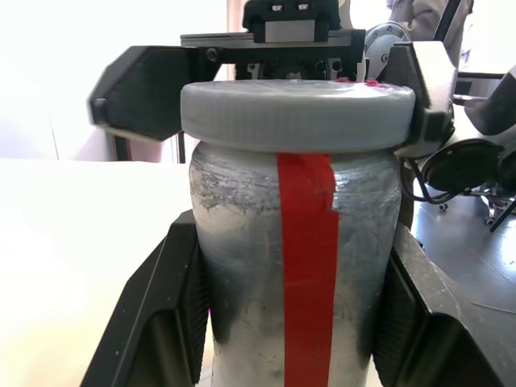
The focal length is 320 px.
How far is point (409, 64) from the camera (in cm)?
7.2
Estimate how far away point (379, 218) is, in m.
0.062
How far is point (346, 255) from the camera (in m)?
0.060
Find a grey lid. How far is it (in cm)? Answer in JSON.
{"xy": [260, 116], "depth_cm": 5.6}
